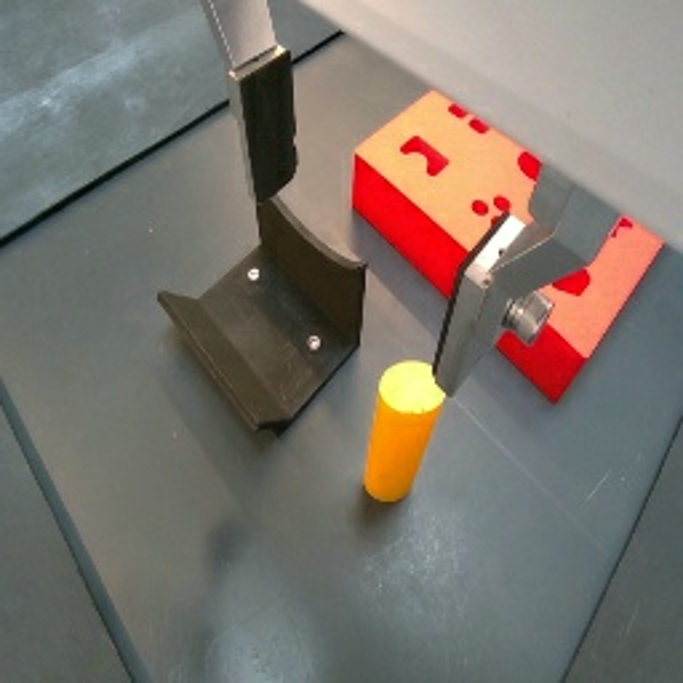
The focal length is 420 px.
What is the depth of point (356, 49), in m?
0.545
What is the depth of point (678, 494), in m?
0.274
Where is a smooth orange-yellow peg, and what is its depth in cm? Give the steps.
Location: (409, 401)
Edges: (375, 426), (430, 436)
Apparent size = sqrt((430 - 375)^2 + (436 - 426)^2) = 56 px
Real size ≈ 3.0 cm
Depth = focal length * real size / apparent size = 420 * 3.0 / 56 = 22.5 cm
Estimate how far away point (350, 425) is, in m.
0.313
